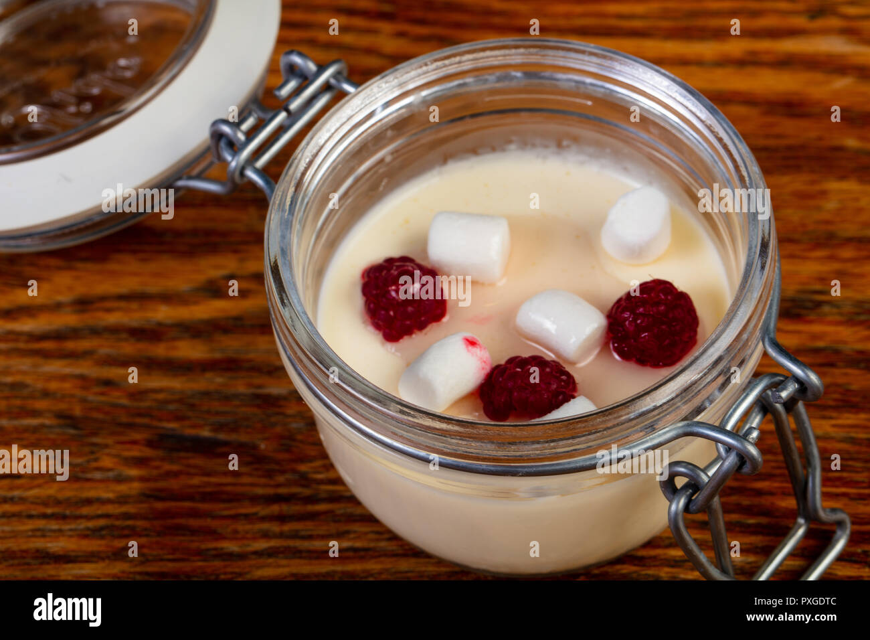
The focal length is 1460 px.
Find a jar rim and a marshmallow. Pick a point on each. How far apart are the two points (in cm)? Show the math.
Jar rim: pixel (421, 417), depth ≈ 24.7 cm
Marshmallow: pixel (446, 372), depth ≈ 26.7 cm
Offset across the image ≈ 0.8 cm
Depth offset = 26.7 − 24.7 = 2.0 cm
Distance = √(offset across the image² + depth offset²) = √(0.8² + 2.0²) = 2.2 cm
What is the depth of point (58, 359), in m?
0.336
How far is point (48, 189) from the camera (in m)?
0.336
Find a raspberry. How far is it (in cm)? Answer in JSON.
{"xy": [527, 387], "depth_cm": 26.6}
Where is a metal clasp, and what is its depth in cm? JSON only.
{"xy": [749, 462], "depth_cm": 24.7}
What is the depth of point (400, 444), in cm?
25.3
